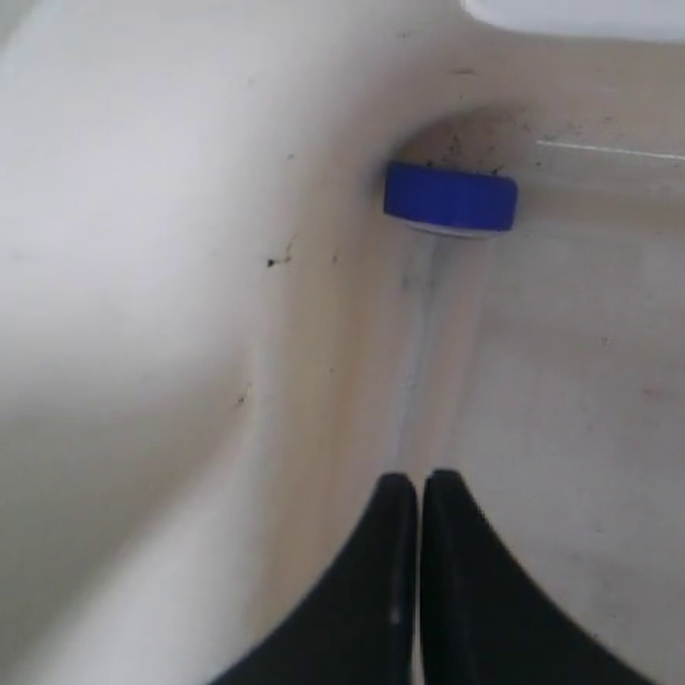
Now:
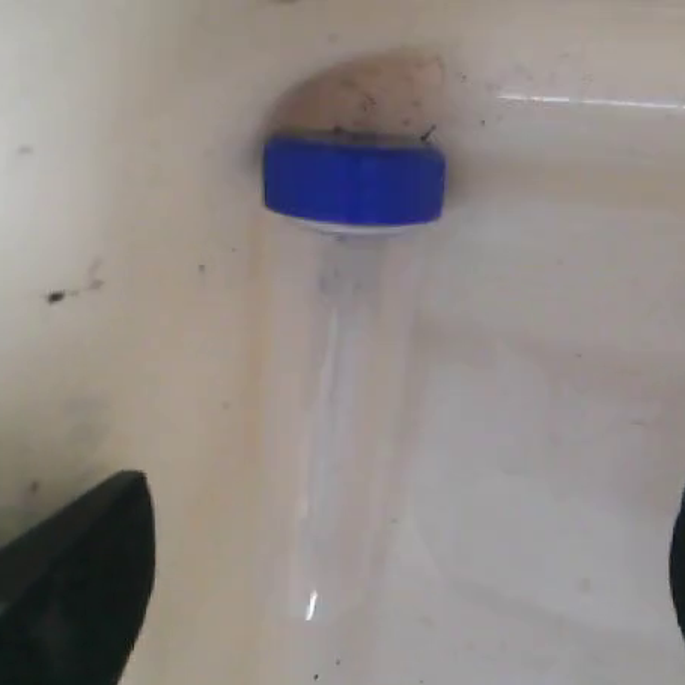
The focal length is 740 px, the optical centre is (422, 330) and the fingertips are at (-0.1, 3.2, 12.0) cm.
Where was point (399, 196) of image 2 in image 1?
[485, 209]
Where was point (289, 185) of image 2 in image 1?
[407, 197]
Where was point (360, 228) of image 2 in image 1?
[456, 230]
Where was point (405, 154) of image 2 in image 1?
[490, 180]
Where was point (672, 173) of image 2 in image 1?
[674, 205]
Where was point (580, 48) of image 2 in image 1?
[617, 112]
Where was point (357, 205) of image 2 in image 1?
[456, 213]
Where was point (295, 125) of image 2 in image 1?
[403, 159]
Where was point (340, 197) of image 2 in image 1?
[445, 207]
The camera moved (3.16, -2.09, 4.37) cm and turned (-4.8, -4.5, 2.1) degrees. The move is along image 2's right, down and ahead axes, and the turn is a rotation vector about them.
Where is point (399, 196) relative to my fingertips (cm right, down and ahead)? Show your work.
In image 1: (485, 209)
Lens distortion: small
Without the rotation = (485, 209) rotated by (4.8, 4.5, -2.1) degrees = (540, 139)
Shift in x = 540 - 399 = 141 px
Pixels from centre = 540 - 422 = 118 px
Depth = (focal length * move right - pixels from centre * move ahead) / shift = (740 * 3.16 - 118 * 4.37) / 141 = (2338.4 - 515.66) / 141 = 1822.74 / 141 = 12.9 cm
Right of the camera = (x - centre x) * depth / focal length = (399 - 422) * 12.9 / 740 = -0.4 cm
Down from the camera = (y - centre y) * depth / focal length = (196 - 330) * 12.9 / 740 = -2.3 cm
From the fingertips = (right, down, depth) - fingertips = (-0.4, -2.3, 12.9) - (-0.1, 3.2, 12.0) = (-0.3, -5.5, 0.9) cm
Between the fingers? no
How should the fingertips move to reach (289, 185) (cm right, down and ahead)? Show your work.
In image 1: (407, 197)
Lens distortion: small
Without the rotation = (407, 197) rotated by (4.8, 4.5, -2.1) degrees = (459, 131)
Shift in x = 459 - 289 = 170 px
Pixels from centre = 459 - 422 = 37 px
Depth = (focal length * move right - pixels from centre * move ahead) / shift = (740 * 3.16 - 37 * 4.37) / 170 = (2338.4 - 161.69) / 170 = 2176.71 / 170 = 12.8 cm
Right of the camera = (x - centre x) * depth / focal length = (289 - 422) * 12.8 / 740 = -2.3 cm
Down from the camera = (y - centre y) * depth / focal length = (185 - 330) * 12.8 / 740 = -2.5 cm
From the fingertips = (right, down, depth) - fingertips = (-2.3, -2.5, 12.8) - (-0.1, 3.2, 12.0) = (-2.2, -5.7, 0.8) cm
Between the fingers? no
